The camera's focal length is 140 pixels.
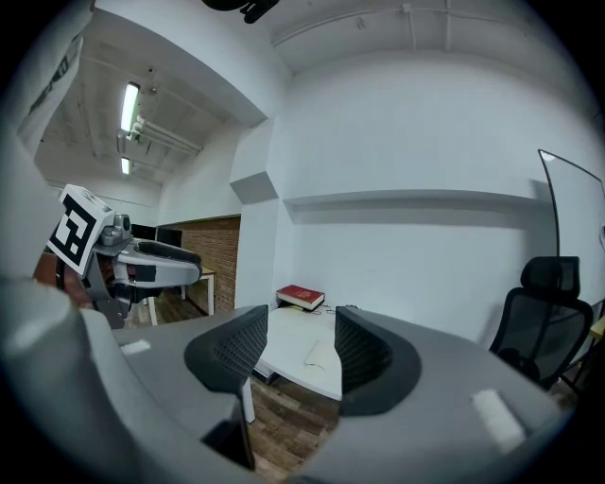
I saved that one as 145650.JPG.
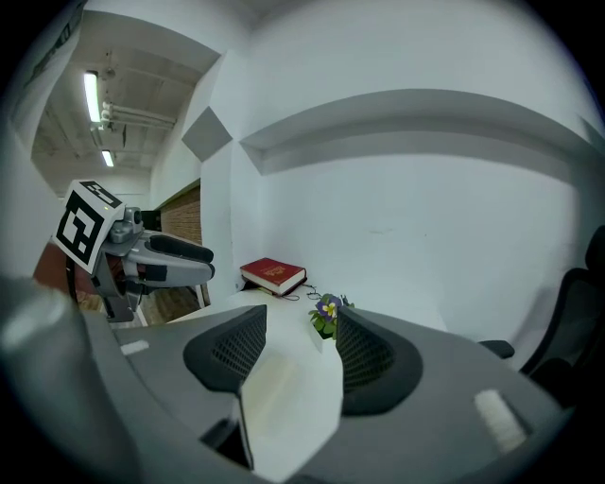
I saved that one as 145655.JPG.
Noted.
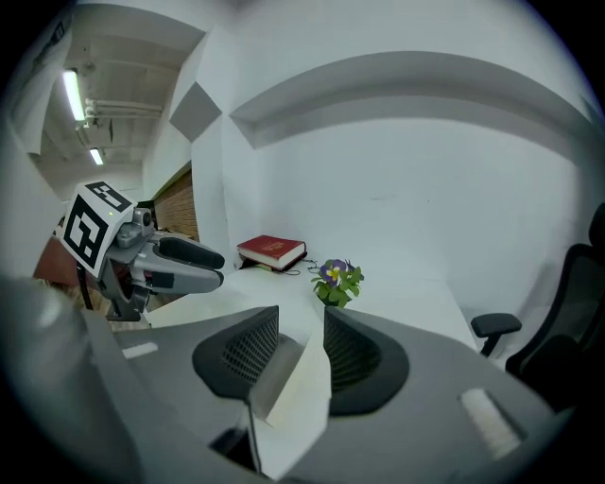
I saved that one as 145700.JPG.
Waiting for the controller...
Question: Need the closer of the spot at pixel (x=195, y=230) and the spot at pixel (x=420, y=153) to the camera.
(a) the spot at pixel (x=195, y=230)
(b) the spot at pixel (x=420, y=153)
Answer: b

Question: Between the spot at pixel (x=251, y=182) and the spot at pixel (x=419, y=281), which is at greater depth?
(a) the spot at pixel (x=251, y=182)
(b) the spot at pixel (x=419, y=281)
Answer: a

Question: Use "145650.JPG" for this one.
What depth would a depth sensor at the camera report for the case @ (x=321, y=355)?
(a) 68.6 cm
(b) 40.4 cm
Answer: b

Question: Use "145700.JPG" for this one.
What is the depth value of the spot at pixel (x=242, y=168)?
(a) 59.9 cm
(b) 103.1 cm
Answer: a

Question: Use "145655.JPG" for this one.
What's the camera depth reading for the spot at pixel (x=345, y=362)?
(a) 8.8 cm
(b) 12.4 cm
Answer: a

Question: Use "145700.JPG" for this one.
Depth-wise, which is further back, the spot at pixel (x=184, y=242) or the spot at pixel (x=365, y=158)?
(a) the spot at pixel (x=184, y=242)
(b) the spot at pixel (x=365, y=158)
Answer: b

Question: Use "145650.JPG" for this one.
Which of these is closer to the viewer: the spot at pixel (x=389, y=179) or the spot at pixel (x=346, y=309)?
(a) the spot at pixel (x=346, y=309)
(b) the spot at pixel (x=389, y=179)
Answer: a

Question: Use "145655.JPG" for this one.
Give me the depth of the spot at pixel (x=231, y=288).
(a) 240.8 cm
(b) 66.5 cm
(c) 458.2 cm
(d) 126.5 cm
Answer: b

